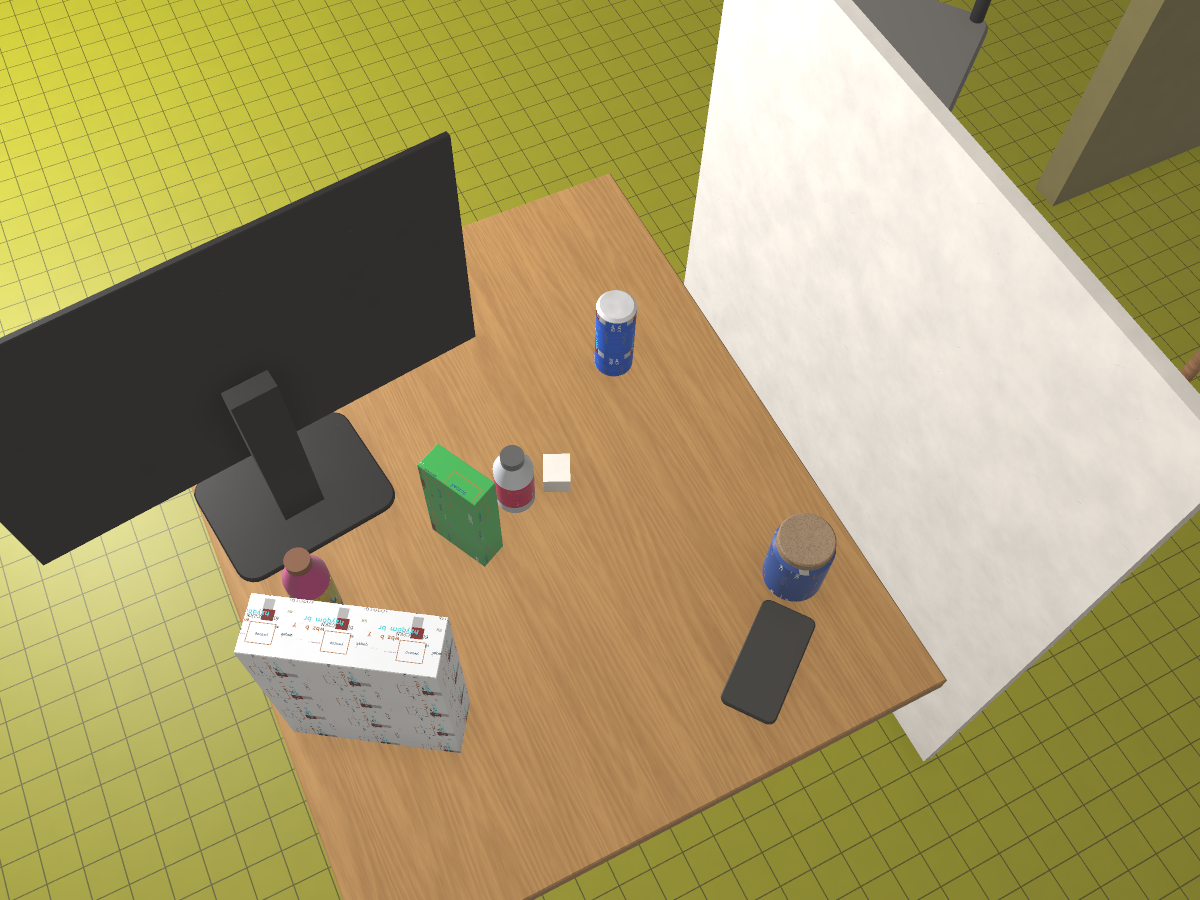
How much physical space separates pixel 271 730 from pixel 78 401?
1035mm

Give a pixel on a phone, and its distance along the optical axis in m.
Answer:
[768, 662], 1.377 m

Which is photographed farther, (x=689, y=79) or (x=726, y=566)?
(x=689, y=79)

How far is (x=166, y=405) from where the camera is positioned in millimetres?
1192

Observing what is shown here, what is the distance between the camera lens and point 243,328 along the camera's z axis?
3.846ft

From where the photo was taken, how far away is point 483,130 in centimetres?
270.4

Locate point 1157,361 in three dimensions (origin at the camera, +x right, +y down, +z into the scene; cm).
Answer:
(54.1, -8.6, 110.9)

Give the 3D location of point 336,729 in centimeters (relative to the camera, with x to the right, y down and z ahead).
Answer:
(-29.9, 31.7, 129.7)

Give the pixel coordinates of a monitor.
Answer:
(239, 371)

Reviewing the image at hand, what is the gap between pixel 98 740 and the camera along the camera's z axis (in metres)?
1.979

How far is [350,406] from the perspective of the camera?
60.99 inches

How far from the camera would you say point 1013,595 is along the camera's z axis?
59.26 inches

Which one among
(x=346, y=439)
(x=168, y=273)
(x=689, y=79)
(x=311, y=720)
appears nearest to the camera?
(x=168, y=273)

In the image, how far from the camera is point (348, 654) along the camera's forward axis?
109.3cm

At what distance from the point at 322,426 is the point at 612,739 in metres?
0.565

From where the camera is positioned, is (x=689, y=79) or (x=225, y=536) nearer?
(x=225, y=536)

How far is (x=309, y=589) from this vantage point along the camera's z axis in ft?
4.271

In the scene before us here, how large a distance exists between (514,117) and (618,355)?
1387 millimetres

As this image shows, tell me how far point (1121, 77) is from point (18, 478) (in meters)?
2.139
